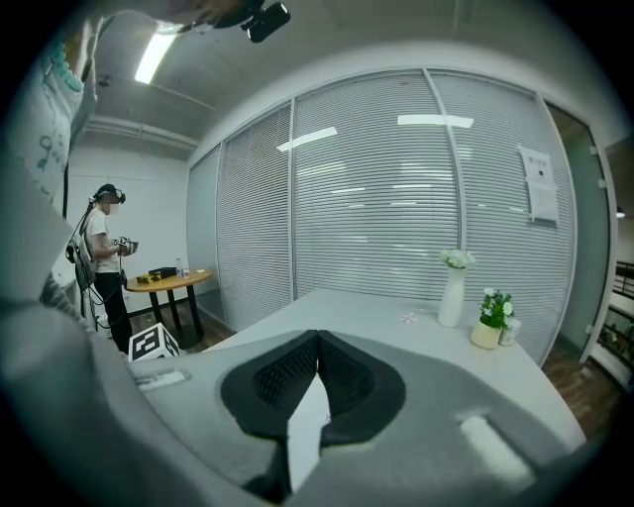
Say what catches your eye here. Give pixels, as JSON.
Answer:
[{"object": "person", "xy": [104, 257]}]

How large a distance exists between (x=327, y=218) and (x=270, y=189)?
1.902 feet

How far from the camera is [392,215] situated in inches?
31.93

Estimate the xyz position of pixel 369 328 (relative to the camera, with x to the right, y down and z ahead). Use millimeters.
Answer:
(207, 292, 530)

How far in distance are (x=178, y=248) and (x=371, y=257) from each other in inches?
112.74

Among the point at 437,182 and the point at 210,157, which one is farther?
the point at 210,157

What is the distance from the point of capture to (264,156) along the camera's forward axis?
1.189 metres

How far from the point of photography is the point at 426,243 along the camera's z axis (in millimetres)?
741

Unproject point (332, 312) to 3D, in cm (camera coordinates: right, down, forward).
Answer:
(7.3, 28.0, 68.2)

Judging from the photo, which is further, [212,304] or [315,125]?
[212,304]

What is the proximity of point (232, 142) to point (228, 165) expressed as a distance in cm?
32.2

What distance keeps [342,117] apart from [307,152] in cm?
37.1

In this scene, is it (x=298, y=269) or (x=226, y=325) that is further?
(x=226, y=325)

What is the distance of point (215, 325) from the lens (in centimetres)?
172.2

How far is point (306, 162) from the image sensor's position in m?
1.018

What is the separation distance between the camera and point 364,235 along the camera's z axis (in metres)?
0.897

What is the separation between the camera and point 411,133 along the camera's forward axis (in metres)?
0.689

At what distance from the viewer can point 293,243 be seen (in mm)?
1116
